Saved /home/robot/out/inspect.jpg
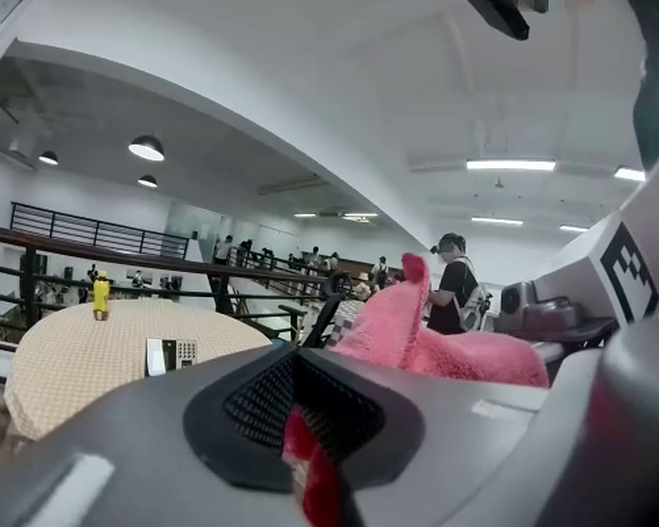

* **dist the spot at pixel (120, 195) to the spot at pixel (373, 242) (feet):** 32.9
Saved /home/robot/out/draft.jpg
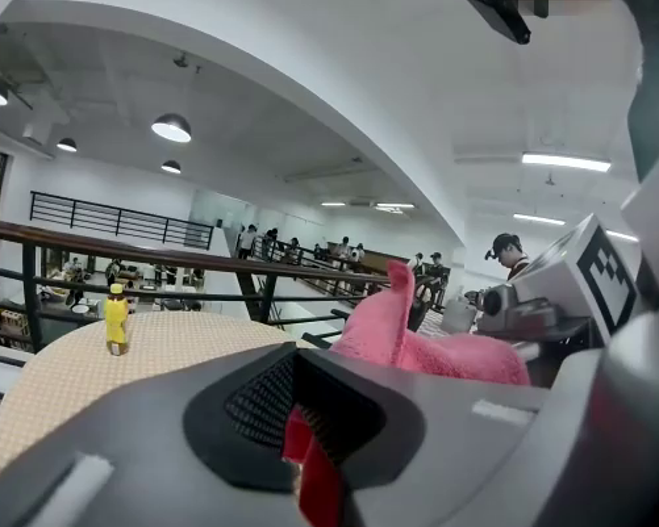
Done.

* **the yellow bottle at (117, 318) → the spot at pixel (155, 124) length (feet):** 9.3
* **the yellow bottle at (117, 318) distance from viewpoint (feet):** 1.3
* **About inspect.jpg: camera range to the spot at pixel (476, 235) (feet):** 22.0
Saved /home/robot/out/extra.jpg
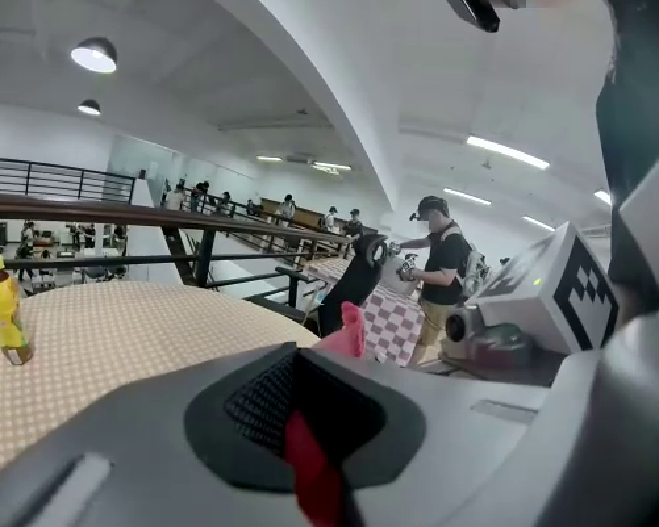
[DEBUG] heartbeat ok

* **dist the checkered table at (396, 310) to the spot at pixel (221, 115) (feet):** 25.4
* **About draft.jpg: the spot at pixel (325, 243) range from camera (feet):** 29.7
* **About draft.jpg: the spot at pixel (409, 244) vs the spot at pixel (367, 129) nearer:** spot at pixel (367, 129)
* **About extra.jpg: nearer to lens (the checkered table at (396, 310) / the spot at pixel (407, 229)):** checkered table at (396, 310)
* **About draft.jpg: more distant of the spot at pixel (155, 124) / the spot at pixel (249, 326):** spot at pixel (155, 124)
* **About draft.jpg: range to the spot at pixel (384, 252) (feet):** 26.5
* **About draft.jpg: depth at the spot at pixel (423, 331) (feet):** 5.3
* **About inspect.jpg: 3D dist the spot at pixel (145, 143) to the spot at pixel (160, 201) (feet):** 17.9
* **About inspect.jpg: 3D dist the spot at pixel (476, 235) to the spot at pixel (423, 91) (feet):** 19.7
